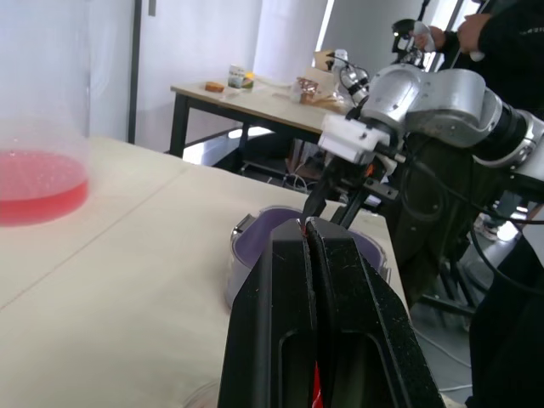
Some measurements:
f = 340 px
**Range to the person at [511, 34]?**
81.8 centimetres

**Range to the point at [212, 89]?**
133.3 centimetres

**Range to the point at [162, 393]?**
25.3 centimetres

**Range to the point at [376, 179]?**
34.3 centimetres

